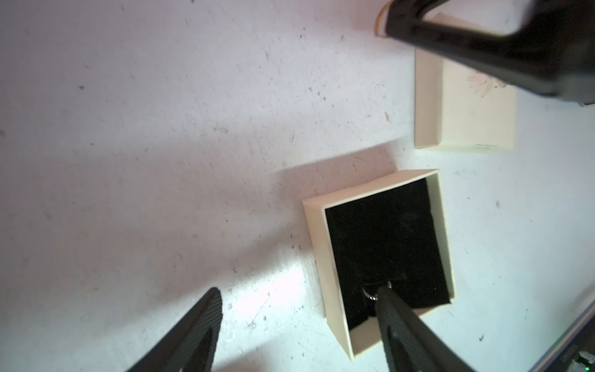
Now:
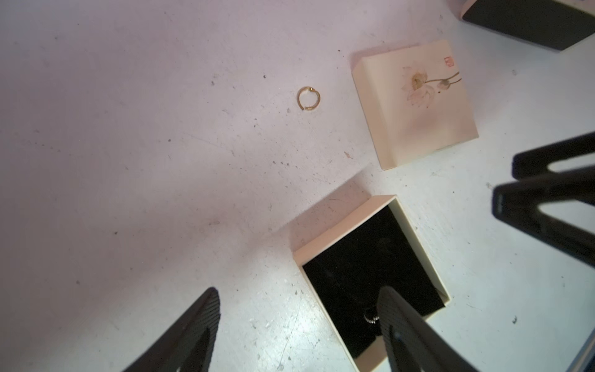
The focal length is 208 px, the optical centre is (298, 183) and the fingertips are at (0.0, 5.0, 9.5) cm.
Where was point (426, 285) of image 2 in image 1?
[438, 276]
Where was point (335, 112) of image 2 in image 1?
[388, 64]
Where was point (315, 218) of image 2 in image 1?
[335, 171]
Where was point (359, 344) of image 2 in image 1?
[351, 319]
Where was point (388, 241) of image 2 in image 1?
[413, 218]
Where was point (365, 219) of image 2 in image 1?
[398, 184]
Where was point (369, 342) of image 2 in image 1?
[360, 320]
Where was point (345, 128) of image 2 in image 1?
[393, 87]
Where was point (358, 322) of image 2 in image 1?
[356, 295]
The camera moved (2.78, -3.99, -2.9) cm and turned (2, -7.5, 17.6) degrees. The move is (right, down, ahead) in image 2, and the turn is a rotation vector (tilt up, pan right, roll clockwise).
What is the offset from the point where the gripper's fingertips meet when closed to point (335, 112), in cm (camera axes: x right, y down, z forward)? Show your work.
Same point in image 1: (388, 64)
Lens distortion: small
Corrected for the turn = (388, 64) rotated by (-2, 7.5, -17.6) degrees = (378, 41)
Disparity in y = 41 - 112 = -71 px
Pixels from centre = 41 - 183 = -142 px
Depth = (focal length * move down - pixels from centre * move ahead) / disparity = (208 * (-3.99) - (-142) * (-2.9)) / (-71) = (-829.92 - 411.8) / (-71) = -1241.72 / (-71) = 17.5 cm
Right of the camera ~ 3.1 cm
Down from the camera ~ -5.6 cm
Offset = (right, down, depth) - fingertips = (3.1, -5.6, 17.5) - (0.0, 5.0, 9.5) = (3.1, -10.6, 8.0) cm
Between the fingers? no
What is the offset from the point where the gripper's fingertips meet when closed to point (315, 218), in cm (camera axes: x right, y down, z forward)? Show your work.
Same point in image 1: (335, 171)
Lens distortion: small
Corrected for the turn = (335, 171) rotated by (-2, 7.5, -17.6) degrees = (359, 163)
Disparity in y = 163 - 218 = -55 px
Pixels from centre = 163 - 183 = -20 px
Depth = (focal length * move down - pixels from centre * move ahead) / disparity = (208 * (-3.99) - (-20) * (-2.9)) / (-55) = (-829.92 - 58) / (-55) = -887.92 / (-55) = 16.1 cm
Right of the camera = (x - centre x) * depth / focal length = (315 - 298) * 16.1 / 208 = 1.3 cm
Down from the camera = (y - centre y) * depth / focal length = (218 - 183) * 16.1 / 208 = 2.7 cm
Offset = (right, down, depth) - fingertips = (1.3, 2.7, 16.1) - (0.0, 5.0, 9.5) = (1.3, -2.3, 6.6) cm
Between the fingers? no
